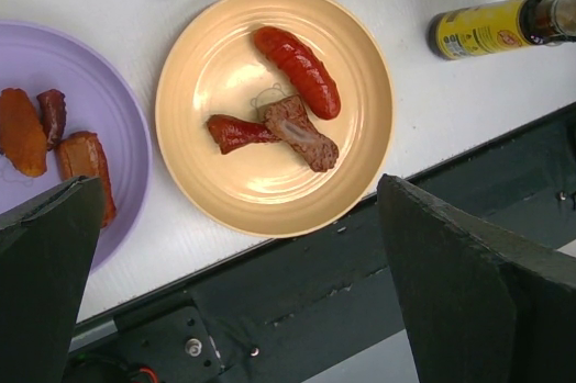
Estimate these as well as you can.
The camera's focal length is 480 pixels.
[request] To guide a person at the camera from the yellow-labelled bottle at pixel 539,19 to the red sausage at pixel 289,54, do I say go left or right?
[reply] left
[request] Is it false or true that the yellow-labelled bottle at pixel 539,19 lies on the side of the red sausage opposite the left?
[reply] true
